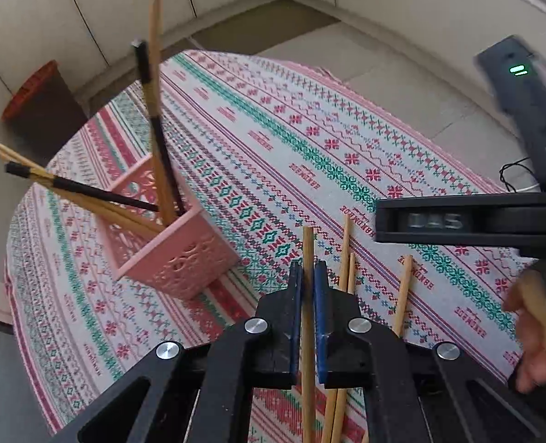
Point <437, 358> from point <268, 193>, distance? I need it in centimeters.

23.8 cm or so.

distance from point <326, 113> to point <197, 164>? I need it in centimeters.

It comes to 16.5 cm.

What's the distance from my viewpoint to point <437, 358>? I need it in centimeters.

The depth is 5.8 cm.

